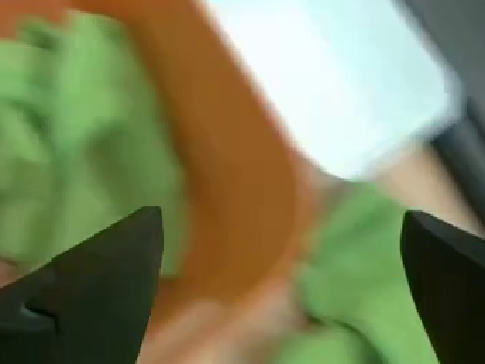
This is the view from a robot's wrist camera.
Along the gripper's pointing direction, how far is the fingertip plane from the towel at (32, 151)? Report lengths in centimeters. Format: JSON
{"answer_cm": 10.8}
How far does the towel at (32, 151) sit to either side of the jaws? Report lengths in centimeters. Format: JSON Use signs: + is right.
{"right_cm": -11.2}
